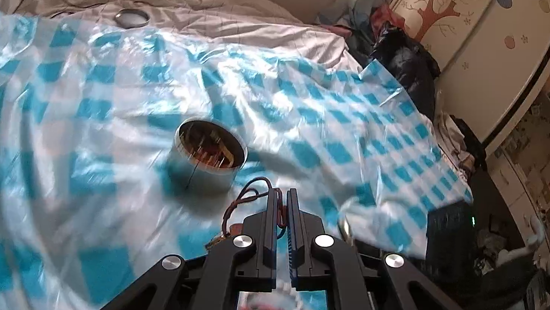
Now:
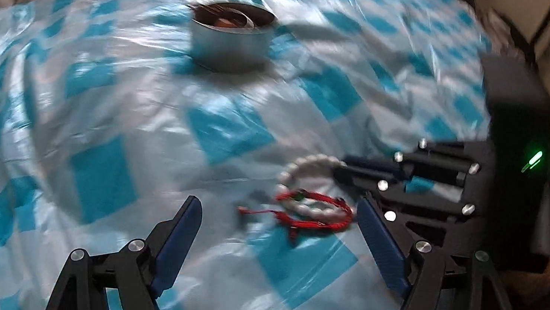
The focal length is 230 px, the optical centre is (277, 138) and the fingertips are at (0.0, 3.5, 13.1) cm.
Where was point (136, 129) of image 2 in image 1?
[138, 245]
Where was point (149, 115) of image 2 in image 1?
[147, 235]
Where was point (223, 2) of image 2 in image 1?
[205, 119]
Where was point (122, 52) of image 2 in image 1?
[118, 154]
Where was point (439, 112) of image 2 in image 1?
[371, 239]
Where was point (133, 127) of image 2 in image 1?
[136, 242]
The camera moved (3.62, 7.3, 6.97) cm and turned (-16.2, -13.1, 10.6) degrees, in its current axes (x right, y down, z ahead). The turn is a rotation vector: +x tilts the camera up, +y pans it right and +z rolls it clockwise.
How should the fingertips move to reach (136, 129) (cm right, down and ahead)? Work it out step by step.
Match in image 1: (138, 245)
Lens distortion: too large to triangulate
Depth by eye ~ 15.4 cm
Right of the camera ~ -10.9 cm
Down from the camera ~ -0.6 cm
From the fingertips = (right, down, depth) - fingertips = (-10.9, -0.6, 15.4) - (0.0, 3.5, 13.1) = (-10.9, -4.1, 2.3) cm
Between the fingers? no
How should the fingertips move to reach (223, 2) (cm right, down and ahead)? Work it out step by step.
Match in image 1: (205, 119)
Lens distortion: too large to triangulate
Depth by eye ~ 24.5 cm
Right of the camera ~ -6.8 cm
Down from the camera ~ -16.9 cm
From the fingertips = (right, down, depth) - fingertips = (-6.8, -16.9, 24.5) - (0.0, 3.5, 13.1) = (-6.8, -20.4, 11.4) cm
Between the fingers? no
